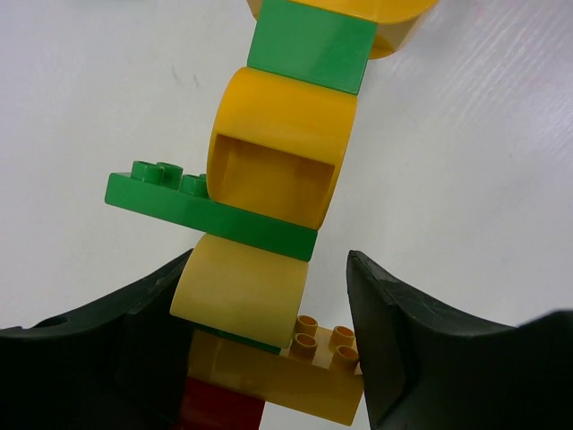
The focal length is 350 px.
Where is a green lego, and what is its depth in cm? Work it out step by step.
Location: (156, 190)
Opposite edges: (110, 175), (316, 236)
Size in the image = √((316 - 110)² + (236 - 175)²) = 215 px
Physical size ≈ 6.1 cm
Distance from the camera = focal length × physical size / size in the image = 350 × 6.1 / 215 = 9.9 cm
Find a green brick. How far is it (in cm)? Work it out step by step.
Location: (307, 44)
Opposite edges: (255, 30), (367, 59)
Size in the image = √((367 - 255)² + (59 - 30)²) = 116 px
Physical size ≈ 3.0 cm
Distance from the camera = focal length × physical size / size in the image = 350 × 3.0 / 116 = 9.1 cm
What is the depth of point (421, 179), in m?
0.251
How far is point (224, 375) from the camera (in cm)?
11.0
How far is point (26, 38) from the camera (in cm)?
27.1
